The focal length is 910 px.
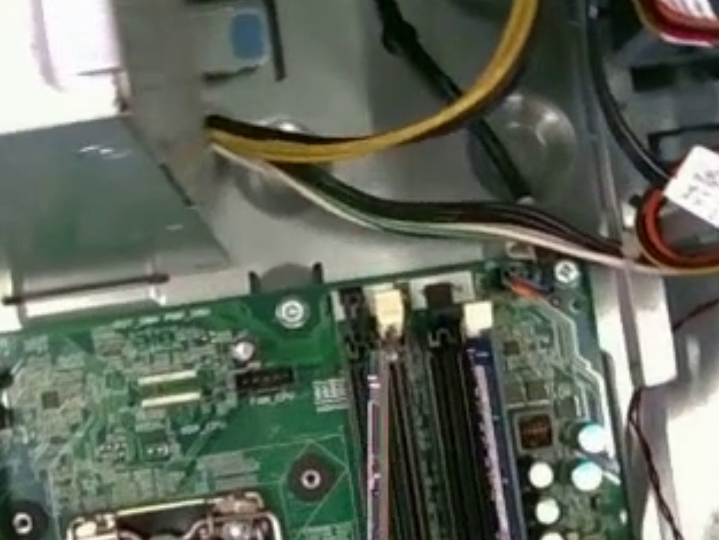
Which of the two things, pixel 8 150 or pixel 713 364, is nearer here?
pixel 8 150

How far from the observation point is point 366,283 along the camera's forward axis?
9.44 inches

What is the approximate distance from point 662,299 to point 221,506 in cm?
13.0

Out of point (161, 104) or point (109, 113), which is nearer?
point (109, 113)

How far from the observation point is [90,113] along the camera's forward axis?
0.096 m

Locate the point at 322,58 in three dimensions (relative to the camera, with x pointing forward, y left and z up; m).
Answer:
(0.257, 0.010, 0.058)

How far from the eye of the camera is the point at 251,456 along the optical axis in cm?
23.3

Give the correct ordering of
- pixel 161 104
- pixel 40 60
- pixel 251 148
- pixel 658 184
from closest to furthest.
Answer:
pixel 40 60 → pixel 161 104 → pixel 658 184 → pixel 251 148

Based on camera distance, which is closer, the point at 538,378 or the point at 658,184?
the point at 658,184

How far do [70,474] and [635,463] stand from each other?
152mm

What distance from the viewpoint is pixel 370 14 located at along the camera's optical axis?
0.259m

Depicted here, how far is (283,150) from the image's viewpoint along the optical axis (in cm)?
22.1

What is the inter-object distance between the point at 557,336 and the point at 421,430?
0.044m

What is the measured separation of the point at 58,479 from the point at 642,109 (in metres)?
0.185

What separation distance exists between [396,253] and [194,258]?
0.059 metres

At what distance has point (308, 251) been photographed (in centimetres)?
25.0

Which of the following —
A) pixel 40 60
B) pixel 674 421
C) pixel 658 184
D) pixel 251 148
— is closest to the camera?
pixel 40 60

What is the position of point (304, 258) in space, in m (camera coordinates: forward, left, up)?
(0.250, 0.015, 0.003)

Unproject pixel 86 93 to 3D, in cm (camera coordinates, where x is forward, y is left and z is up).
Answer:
(9.6, 2.9, 1.8)

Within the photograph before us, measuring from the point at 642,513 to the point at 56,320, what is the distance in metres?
0.166

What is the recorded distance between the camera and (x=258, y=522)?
0.228 m

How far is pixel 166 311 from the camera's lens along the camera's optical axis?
0.775 ft

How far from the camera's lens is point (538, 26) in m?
0.261
